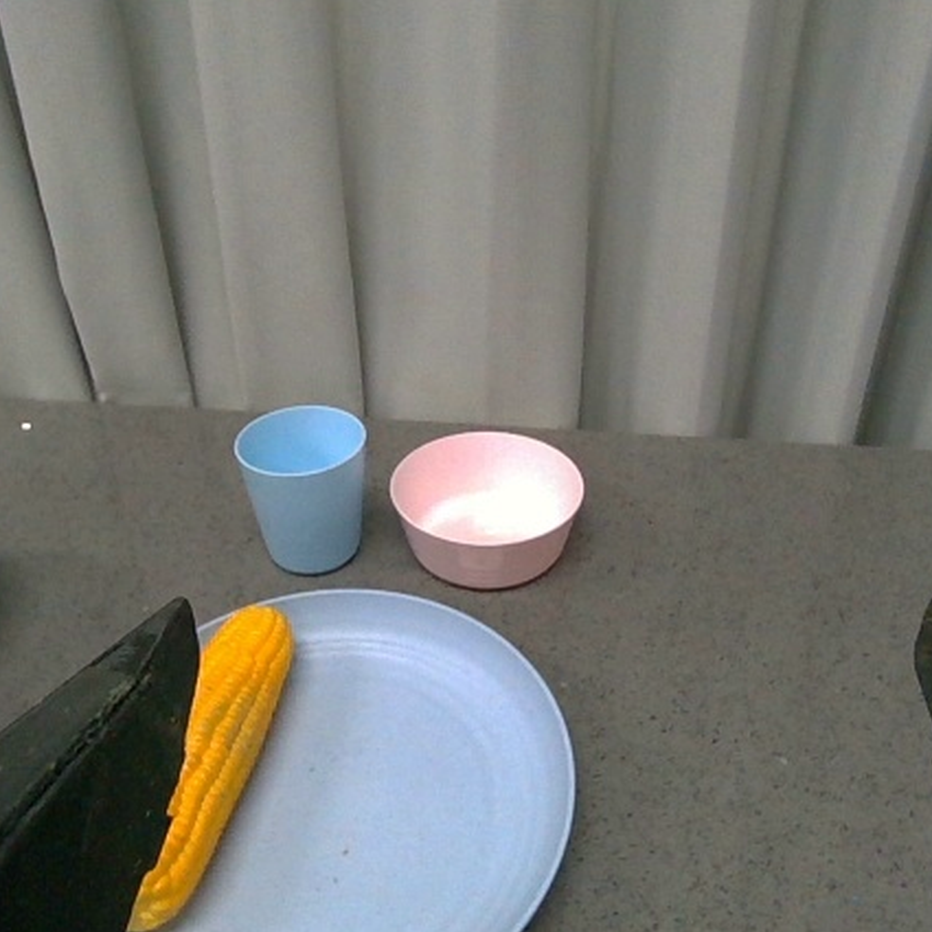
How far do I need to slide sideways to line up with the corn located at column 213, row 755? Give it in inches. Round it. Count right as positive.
-5

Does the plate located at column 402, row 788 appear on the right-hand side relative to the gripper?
No.

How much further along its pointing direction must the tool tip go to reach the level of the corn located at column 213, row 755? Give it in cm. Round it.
17

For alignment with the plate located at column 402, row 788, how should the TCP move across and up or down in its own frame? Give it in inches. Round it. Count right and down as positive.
(-2, 11)

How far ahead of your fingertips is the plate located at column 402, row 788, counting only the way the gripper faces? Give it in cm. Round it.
19

